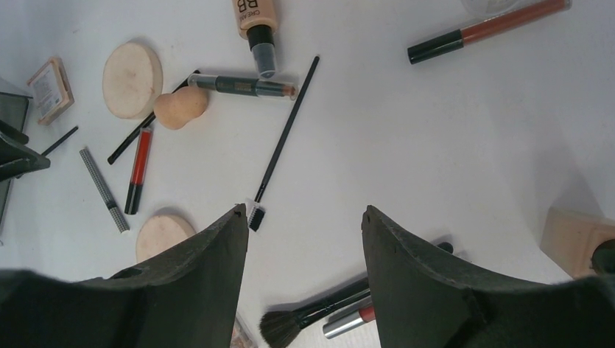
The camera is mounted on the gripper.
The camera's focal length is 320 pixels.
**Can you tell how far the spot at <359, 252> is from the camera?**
27.4cm

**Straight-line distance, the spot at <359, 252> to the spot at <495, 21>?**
20.3cm

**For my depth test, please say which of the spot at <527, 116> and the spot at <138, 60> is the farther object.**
the spot at <138, 60>

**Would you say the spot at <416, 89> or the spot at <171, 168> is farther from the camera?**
the spot at <171, 168>

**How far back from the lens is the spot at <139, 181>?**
37.3cm

